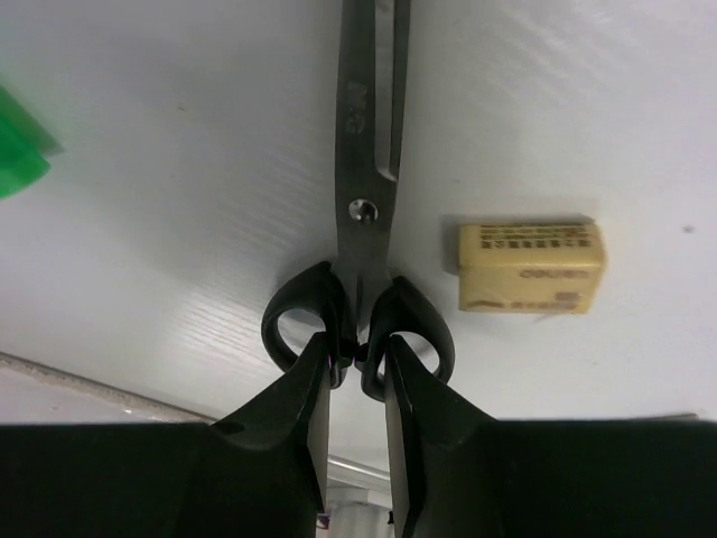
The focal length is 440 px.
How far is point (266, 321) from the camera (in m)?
0.136
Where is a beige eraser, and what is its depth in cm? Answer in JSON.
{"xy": [532, 268], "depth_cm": 10.1}
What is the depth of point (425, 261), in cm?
12.1
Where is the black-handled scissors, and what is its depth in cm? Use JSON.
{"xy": [361, 214], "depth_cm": 10.3}
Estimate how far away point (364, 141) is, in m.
0.089
